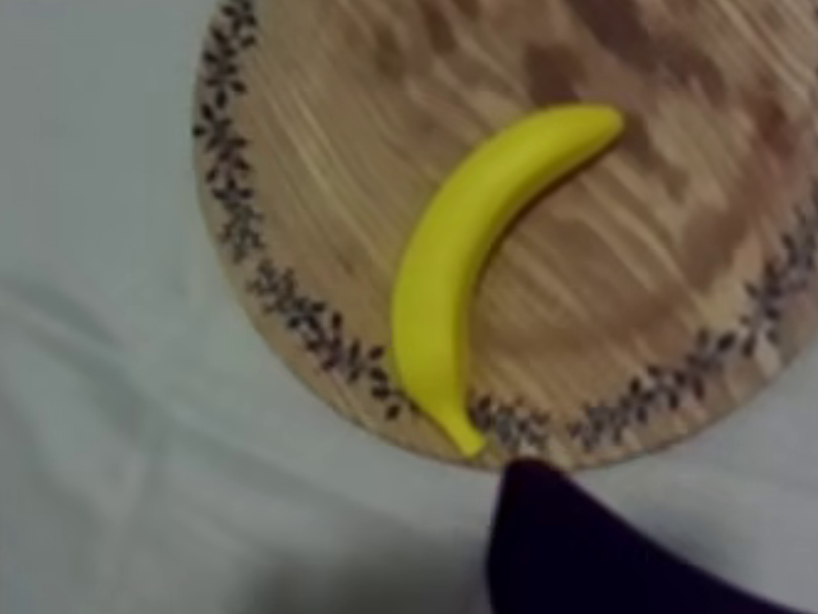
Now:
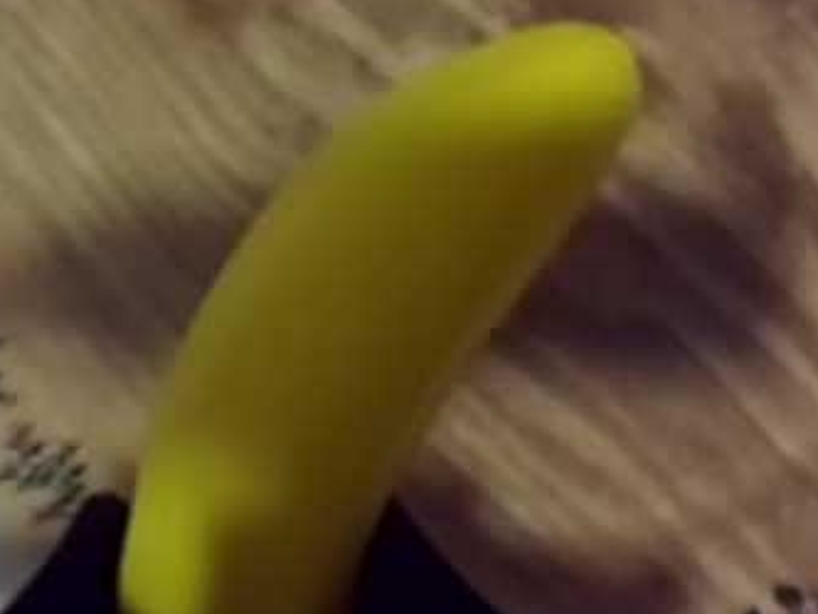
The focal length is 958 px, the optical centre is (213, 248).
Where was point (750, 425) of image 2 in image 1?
[631, 277]
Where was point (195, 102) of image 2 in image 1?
[379, 109]
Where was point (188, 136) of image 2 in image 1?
[373, 124]
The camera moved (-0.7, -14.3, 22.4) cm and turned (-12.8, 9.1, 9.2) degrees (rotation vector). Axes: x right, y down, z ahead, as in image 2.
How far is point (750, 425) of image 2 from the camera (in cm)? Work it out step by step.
Same point in image 1: (631, 277)
Lens distortion: too large to triangulate
Estimated depth ≈ 18.9 cm
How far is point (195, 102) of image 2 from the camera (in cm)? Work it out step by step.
Same point in image 1: (379, 109)
Lens distortion: small
Corrected for the turn = (379, 109) rotated by (12.8, -9.1, -9.2) degrees = (187, -131)
Disparity in y = -131 − 102 = -233 px
Pixels from centre = -131 − 248 = -379 px
Depth = (focal length × move down − pixels from centre × move ahead) ÷ disparity = (958 × (-14.3) − (-379) × 22.4) ÷ (-233) = (-13699.4 − (-8489.6)) ÷ (-233) = -5209.8 ÷ (-233) = 22.4 cm
